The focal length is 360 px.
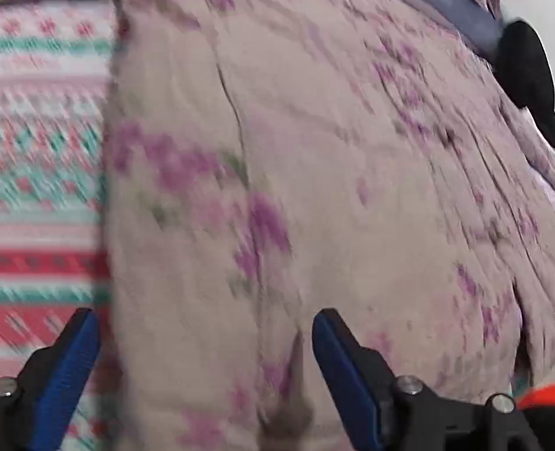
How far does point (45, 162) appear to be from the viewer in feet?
0.45

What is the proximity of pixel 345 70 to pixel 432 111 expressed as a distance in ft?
0.40

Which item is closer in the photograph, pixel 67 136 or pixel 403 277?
pixel 67 136

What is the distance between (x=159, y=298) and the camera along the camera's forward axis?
0.375 ft

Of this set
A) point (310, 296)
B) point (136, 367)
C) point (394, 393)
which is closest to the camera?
point (394, 393)

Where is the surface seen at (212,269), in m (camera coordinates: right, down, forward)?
(-0.023, 0.016, 0.125)

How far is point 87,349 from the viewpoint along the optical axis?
0.306 feet

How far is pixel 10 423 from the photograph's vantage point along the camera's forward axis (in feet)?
0.17

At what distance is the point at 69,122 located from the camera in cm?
15.0

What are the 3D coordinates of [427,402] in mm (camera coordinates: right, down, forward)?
(38, 41, 73)

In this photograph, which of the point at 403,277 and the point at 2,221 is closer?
the point at 2,221

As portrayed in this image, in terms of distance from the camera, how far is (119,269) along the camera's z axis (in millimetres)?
115

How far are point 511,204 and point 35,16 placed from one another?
44.9 cm

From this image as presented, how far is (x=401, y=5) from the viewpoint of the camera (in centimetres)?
51.6

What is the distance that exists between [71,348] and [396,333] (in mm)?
146

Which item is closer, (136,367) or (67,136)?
(136,367)

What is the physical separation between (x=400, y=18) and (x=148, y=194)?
51.4 centimetres

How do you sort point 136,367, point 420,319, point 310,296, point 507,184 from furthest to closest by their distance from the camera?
1. point 507,184
2. point 420,319
3. point 310,296
4. point 136,367

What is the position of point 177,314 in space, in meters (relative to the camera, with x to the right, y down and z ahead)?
(-0.033, 0.030, 0.114)

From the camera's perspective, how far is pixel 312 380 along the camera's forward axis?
12.9 cm

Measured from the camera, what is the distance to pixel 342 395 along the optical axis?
92 mm

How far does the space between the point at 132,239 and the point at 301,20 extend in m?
0.24

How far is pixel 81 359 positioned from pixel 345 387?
0.248ft
